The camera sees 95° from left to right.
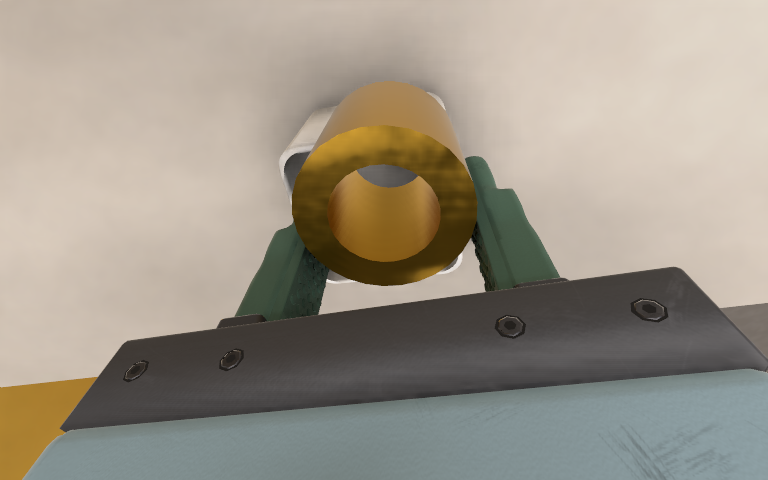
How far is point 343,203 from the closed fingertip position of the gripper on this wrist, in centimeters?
3.7

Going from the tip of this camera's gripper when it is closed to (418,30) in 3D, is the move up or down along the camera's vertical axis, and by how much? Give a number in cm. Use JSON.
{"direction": "up", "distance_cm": 8.0}

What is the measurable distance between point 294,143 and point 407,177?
0.270 ft

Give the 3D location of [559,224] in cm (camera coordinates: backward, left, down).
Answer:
(-22.8, -11.3, -1.0)

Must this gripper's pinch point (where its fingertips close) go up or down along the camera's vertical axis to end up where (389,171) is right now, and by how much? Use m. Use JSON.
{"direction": "up", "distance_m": 0.021}

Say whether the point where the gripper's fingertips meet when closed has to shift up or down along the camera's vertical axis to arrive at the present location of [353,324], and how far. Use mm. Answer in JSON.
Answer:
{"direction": "down", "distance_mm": 36}

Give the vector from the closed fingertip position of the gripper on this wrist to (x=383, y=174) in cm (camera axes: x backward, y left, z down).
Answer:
(-6.0, 0.5, -1.9)

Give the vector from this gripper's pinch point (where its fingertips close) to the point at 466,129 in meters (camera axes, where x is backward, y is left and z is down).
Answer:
(-0.045, -0.041, -0.041)

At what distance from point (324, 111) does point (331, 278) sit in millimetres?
86

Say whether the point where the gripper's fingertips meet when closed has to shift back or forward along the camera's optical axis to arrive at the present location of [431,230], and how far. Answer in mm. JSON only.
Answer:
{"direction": "back", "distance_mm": 44}

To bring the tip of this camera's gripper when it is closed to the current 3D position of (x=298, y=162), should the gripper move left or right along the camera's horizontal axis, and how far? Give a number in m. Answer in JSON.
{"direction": "left", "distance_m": 0.044}

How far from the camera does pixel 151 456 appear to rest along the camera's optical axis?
0.05 meters

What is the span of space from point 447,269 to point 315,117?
0.325 feet

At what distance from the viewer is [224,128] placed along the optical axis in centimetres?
20.2

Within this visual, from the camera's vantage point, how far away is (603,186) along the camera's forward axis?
21.2cm

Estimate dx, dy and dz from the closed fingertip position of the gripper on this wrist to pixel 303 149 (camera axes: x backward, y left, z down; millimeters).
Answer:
(9, 37, -16)

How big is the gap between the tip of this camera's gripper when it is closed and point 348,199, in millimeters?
31

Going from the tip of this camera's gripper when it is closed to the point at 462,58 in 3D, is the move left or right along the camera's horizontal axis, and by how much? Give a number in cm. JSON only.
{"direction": "right", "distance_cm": 3.4}

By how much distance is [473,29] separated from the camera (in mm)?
169

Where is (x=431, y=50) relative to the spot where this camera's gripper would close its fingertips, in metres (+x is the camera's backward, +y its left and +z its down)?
(-0.023, -0.019, -0.073)
